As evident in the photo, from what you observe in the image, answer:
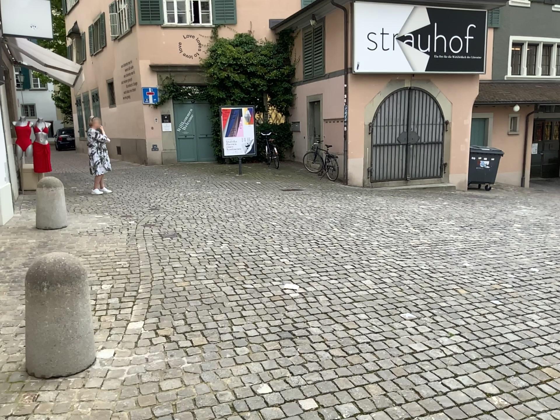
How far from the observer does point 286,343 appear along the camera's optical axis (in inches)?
125

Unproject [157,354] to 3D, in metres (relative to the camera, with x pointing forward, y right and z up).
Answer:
(2.98, -0.76, -0.92)

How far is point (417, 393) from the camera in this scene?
8.63 feet

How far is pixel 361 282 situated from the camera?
4.52 m

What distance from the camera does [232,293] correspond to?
4098mm

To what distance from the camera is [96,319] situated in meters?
3.46

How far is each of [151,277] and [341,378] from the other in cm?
233

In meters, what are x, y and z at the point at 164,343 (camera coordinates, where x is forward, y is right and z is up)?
(3.13, -0.75, -0.90)

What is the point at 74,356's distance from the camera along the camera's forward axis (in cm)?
271

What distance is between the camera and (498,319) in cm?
369

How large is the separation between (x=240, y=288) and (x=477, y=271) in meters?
2.57

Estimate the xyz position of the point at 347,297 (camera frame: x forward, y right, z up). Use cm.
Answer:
(408, 64, -77)

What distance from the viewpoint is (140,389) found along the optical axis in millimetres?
2582

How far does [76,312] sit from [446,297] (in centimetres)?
306

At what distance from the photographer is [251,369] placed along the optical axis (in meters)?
2.82

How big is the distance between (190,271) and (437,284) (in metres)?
2.43

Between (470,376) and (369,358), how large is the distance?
1.98 feet

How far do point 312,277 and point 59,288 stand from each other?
2.53m
